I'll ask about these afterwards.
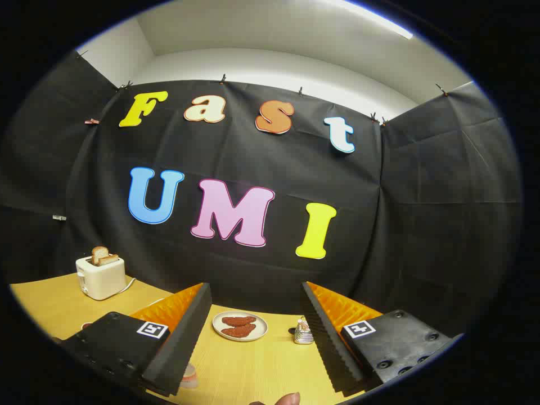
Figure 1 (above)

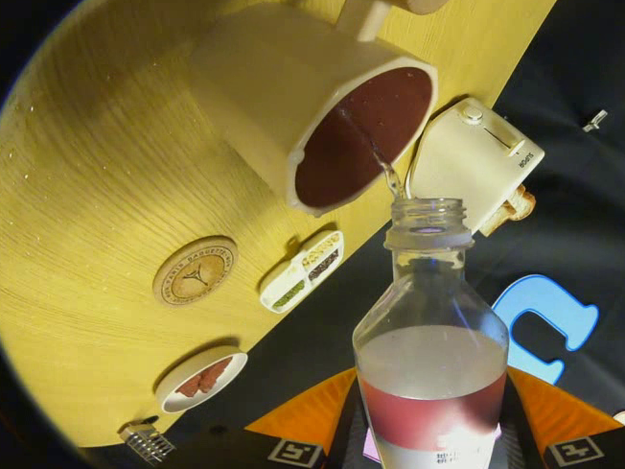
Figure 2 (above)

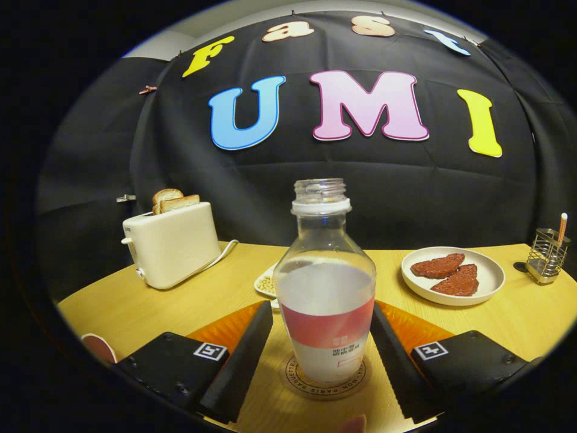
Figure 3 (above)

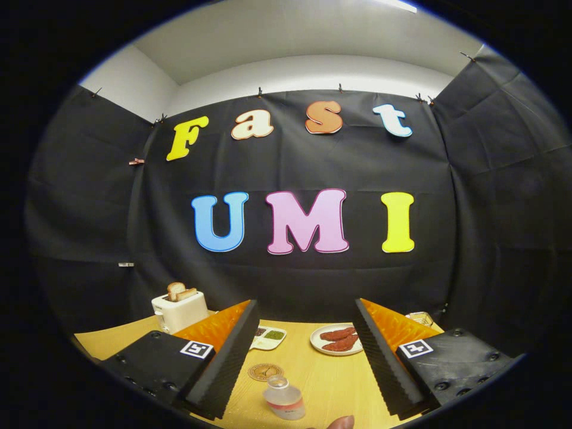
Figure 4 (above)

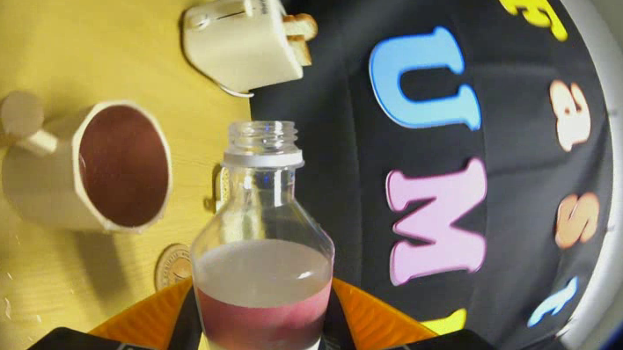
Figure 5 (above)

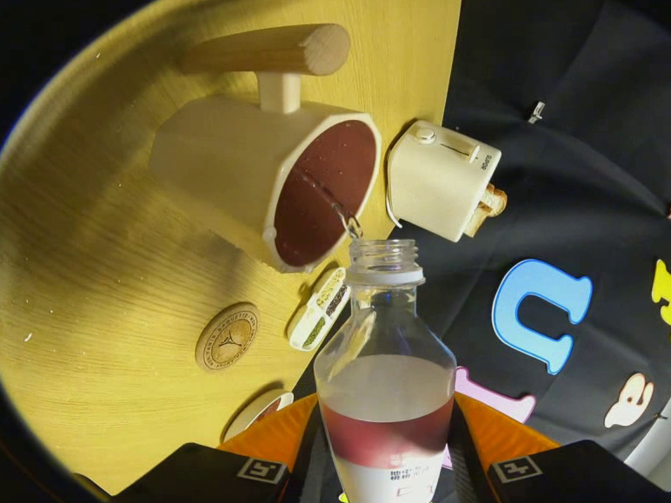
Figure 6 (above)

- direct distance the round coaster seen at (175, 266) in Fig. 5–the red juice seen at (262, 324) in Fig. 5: 23 centimeters
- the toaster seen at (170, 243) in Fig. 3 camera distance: 35 centimeters
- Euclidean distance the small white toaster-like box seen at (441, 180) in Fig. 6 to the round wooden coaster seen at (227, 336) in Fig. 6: 38 centimeters
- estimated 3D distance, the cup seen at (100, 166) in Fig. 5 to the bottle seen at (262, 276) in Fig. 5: 15 centimeters
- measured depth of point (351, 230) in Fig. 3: 57 centimeters
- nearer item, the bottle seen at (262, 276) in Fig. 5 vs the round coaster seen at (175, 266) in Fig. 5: the bottle
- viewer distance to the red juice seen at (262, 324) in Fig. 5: 10 centimeters
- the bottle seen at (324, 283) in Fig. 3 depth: 9 centimeters
